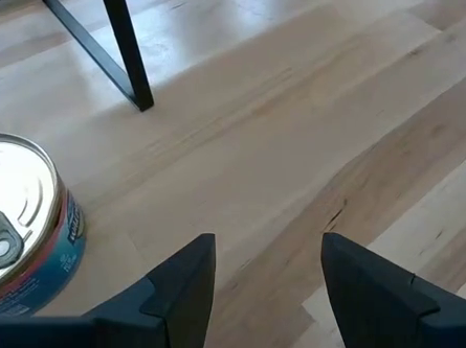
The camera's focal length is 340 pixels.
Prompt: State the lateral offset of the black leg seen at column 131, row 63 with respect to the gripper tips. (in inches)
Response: left 3.0

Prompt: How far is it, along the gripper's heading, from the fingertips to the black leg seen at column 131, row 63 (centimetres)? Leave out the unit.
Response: 11.8

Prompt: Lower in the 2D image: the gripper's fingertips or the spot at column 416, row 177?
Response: the gripper's fingertips

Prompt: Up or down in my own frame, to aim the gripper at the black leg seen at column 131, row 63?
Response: up

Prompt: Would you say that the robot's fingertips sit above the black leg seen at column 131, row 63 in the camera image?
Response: no

